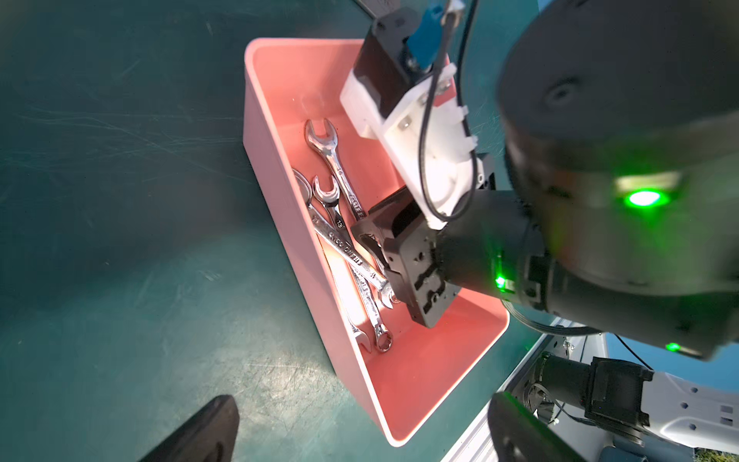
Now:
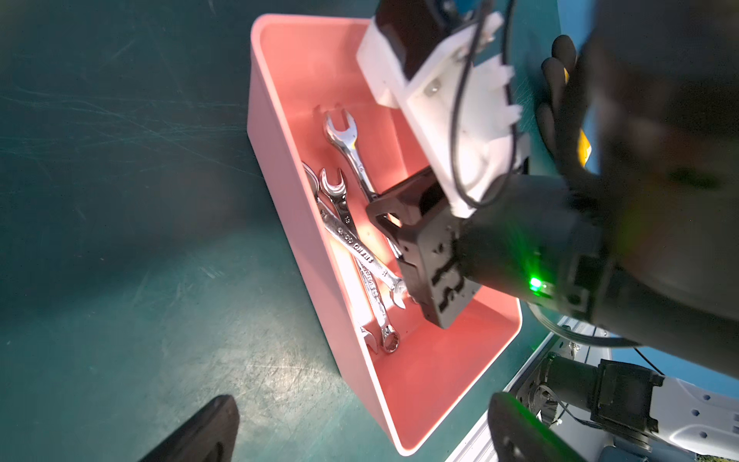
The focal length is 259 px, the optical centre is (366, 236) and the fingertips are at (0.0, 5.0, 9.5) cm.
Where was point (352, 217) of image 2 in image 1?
[344, 221]
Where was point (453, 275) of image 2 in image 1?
[434, 280]
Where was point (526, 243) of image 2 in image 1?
[490, 248]
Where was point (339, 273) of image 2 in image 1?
[330, 275]
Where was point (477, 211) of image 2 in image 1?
[449, 223]
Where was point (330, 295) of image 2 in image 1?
[323, 296]
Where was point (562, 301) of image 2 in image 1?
[522, 294]
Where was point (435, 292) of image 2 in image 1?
[419, 295]
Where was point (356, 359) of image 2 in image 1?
[347, 353]
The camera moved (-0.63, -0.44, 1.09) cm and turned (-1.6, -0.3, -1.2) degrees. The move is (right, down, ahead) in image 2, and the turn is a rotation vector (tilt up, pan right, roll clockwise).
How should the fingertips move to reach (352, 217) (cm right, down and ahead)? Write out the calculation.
Match in image 1: (344, 221)
Lens distortion: small
Without the rotation = (344, 221) rotated by (1.6, 0.3, 1.2) degrees = (346, 213)
Shift in x = 346 - 352 = -6 px, too small to triangulate
Depth by eye: about 22.6 cm
Right of the camera: about -1.2 cm
Down from the camera: about -1.5 cm
From the fingertips = (right, down, depth) - fingertips = (-1.2, -1.5, 22.6) - (0.0, 5.0, 9.5) = (-1.2, -6.5, 13.1) cm
Would the fingertips close on that exact spot? no
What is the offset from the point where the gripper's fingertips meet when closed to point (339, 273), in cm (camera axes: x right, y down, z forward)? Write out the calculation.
Match in image 1: (330, 275)
Lens distortion: small
Without the rotation = (330, 275) rotated by (1.6, 0.3, 1.2) degrees = (331, 267)
Shift in x = 331 - 339 = -8 px, too small to triangulate
Depth by eye: about 13.0 cm
Right of the camera: about -1.4 cm
Down from the camera: about 1.7 cm
From the fingertips = (right, down, depth) - fingertips = (-1.4, 1.7, 13.0) - (0.0, 5.0, 9.5) = (-1.4, -3.3, 3.5) cm
Would the fingertips close on that exact spot? no
